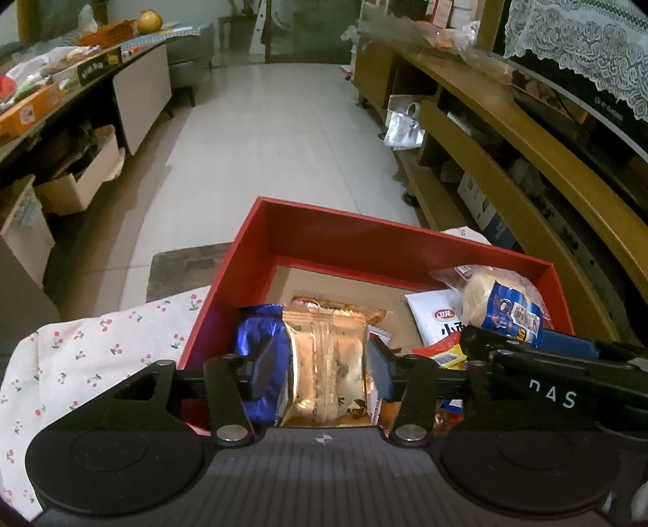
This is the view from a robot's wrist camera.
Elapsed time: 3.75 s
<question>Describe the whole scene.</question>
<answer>An open box of packaged snacks sits in front of a black gripper, with a patterned white cloth to its left. Behind it, a tiled floor runs between a cluttered table on the left and a wooden stand with shelves on the right. A lace cover hangs over a dark screen at the upper right.</answer>
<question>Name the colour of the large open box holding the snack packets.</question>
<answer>Red</answer>
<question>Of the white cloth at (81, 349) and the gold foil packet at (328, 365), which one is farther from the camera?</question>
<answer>The white cloth.</answer>
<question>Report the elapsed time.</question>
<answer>The elapsed time is 3.75 s.</answer>
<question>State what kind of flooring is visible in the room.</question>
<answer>Pale, shiny tiles</answer>
